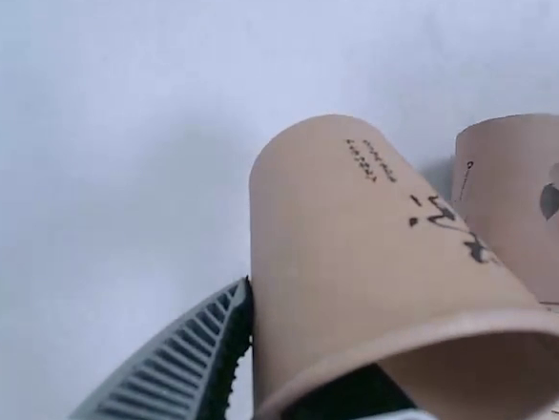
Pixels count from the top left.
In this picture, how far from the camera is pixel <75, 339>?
~26.7 cm.
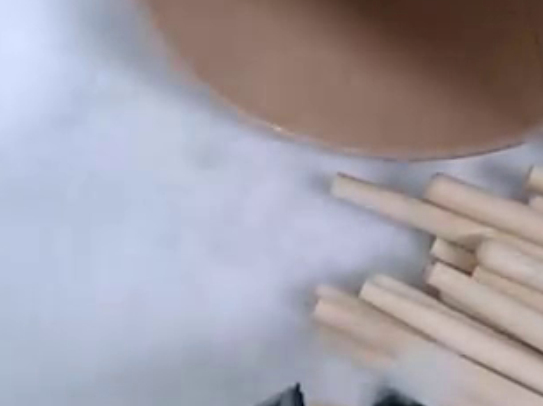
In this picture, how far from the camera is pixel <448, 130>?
~14.9 cm.
